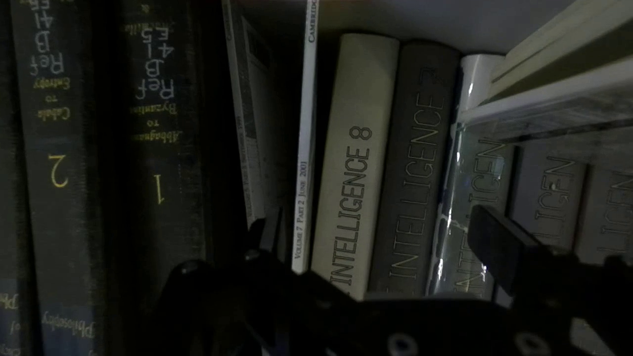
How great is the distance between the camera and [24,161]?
0.179 m

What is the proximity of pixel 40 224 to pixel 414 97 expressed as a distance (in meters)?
0.227

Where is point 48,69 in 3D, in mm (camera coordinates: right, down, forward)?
(-131, -54, 169)

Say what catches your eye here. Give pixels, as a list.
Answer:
- thin white-spined book [303, 148]

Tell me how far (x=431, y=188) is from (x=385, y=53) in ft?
0.315

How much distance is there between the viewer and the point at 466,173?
21.8cm

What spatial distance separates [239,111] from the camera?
0.694 feet

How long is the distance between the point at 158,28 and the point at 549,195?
24.9 cm

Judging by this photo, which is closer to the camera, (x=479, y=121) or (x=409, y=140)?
(x=479, y=121)

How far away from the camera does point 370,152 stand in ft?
0.754

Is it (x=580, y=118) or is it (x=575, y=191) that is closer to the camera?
(x=580, y=118)

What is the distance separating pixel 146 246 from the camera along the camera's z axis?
18.2cm

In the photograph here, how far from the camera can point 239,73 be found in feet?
0.705

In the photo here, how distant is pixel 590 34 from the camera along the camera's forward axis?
119 mm

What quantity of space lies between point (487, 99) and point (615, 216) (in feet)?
0.360

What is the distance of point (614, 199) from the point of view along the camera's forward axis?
0.212 m

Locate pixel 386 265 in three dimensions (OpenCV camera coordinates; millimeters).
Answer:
(51, 60, 232)

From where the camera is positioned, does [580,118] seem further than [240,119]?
No
